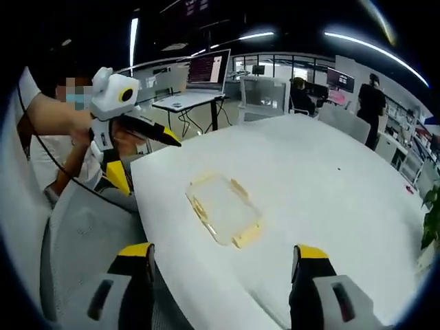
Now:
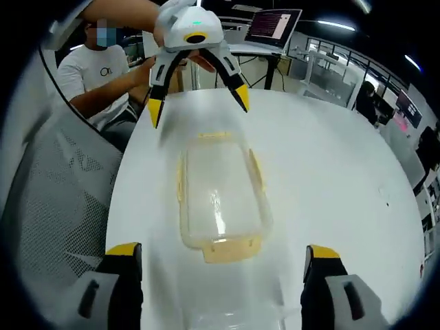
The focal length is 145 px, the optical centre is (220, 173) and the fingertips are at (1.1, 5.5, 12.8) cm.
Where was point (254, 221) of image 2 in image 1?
[252, 216]
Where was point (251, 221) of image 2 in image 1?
[250, 216]
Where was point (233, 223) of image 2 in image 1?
[241, 221]
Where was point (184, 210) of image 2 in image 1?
[210, 226]
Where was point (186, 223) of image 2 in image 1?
[215, 233]
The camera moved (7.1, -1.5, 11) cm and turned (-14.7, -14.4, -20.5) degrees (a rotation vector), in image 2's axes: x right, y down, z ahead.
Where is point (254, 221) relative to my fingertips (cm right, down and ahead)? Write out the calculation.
Same point in image 1: (252, 216)
Lens distortion: small
Without the rotation = (252, 216) rotated by (14.7, 14.4, 20.5) degrees = (278, 195)
Parallax in y = 195 − 221 = -26 px
Pixels from centre = 195 − 173 = 22 px
Depth = (focal length × move down − pixels from centre × move ahead) / parallax = (145 × (-1.5) − 22 × 11) / (-26) = (-217.5 − 242) / (-26) = -459.5 / (-26) = 17.7 cm
Right of the camera ≈ 4.3 cm
Down from the camera ≈ 6.2 cm
From the fingertips = (right, down, depth) − fingertips = (4.3, 6.2, 17.7) − (1.1, 5.5, 12.8) = (3.2, 0.7, 4.9) cm
Between the fingers? no
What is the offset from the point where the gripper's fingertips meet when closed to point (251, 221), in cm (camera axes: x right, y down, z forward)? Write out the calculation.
Same point in image 1: (250, 216)
Lens distortion: small
Without the rotation = (250, 216) rotated by (14.7, 14.4, 20.5) degrees = (276, 194)
Parallax in y = 194 − 221 = -27 px
Pixels from centre = 194 − 173 = 21 px
Depth = (focal length × move down − pixels from centre × move ahead) / parallax = (145 × (-1.5) − 21 × 11) / (-27) = (-217.5 − 231) / (-27) = -448.5 / (-27) = 16.6 cm
Right of the camera ≈ 3.8 cm
Down from the camera ≈ 5.8 cm
From the fingertips = (right, down, depth) − fingertips = (3.8, 5.8, 16.6) − (1.1, 5.5, 12.8) = (2.7, 0.3, 3.8) cm
Between the fingers? no
